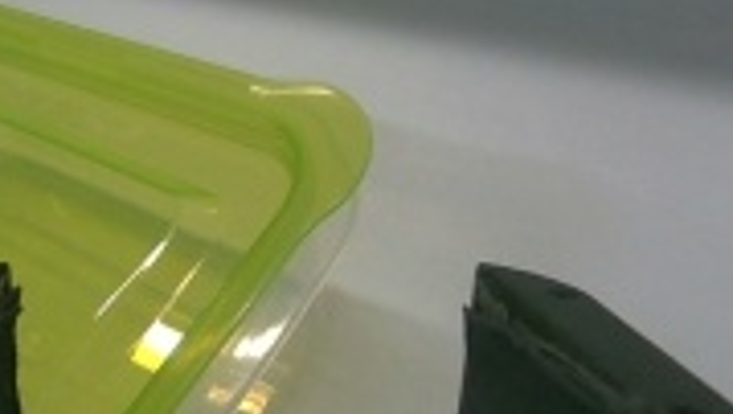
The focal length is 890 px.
Now determine: point <632, 399> or point <423, 174>, which is farther from the camera?

Point <423, 174>

Depth reading at point <71, 362> in centimetres?

18.2 cm

What's the distance between point <444, 346> and point <75, 387> in centimetres?

7.6 cm

I'd like to know which is nearer the camera: point <583, 403> or point <75, 387>.

Point <583, 403>

Looking at this photo, what's the depth of point <571, 207> in centimetres?

19.2 cm

Estimate the distance between the camera and point <444, 346>. Report lengths in centimetres.

17.9 cm

